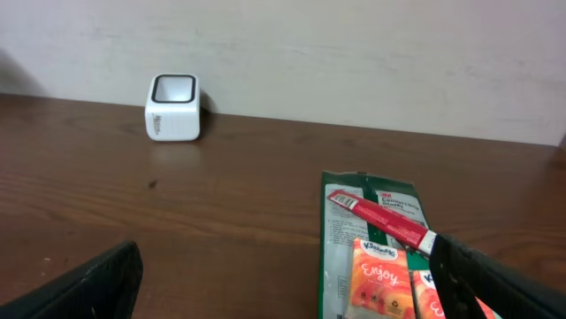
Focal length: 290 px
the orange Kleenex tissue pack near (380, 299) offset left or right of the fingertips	right: 7.9 cm
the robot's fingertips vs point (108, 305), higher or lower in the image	higher
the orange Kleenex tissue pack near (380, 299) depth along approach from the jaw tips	8.7 cm
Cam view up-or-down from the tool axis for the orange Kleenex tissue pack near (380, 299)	down
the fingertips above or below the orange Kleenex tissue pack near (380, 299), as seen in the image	above
